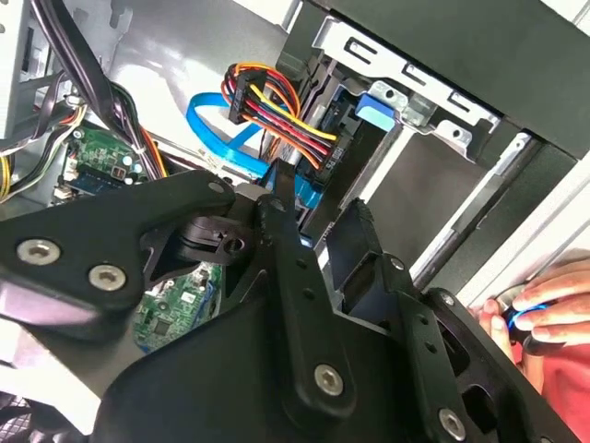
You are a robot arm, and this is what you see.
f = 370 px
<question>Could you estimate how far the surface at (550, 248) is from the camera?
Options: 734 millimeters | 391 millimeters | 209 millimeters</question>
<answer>391 millimeters</answer>
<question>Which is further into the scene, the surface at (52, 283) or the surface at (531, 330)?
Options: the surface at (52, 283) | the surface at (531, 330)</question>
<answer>the surface at (531, 330)</answer>
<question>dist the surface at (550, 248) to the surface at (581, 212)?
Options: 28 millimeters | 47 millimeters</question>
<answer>47 millimeters</answer>
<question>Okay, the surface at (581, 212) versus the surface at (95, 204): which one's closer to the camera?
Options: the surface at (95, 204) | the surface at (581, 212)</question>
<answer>the surface at (95, 204)</answer>
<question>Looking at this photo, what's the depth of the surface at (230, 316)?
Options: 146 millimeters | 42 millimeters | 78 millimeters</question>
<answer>78 millimeters</answer>
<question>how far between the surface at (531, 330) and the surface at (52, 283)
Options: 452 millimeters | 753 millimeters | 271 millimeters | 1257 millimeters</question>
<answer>452 millimeters</answer>
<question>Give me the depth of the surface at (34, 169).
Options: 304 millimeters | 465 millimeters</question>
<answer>304 millimeters</answer>
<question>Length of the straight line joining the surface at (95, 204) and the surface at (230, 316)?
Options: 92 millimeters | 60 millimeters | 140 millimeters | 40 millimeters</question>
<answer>40 millimeters</answer>
